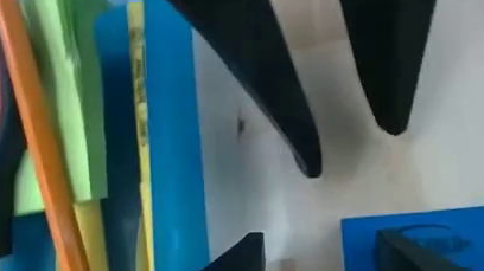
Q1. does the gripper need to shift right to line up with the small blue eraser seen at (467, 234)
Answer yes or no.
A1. yes

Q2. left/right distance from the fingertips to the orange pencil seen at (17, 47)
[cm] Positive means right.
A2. -9.7

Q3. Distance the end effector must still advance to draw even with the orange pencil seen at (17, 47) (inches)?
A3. 1.3

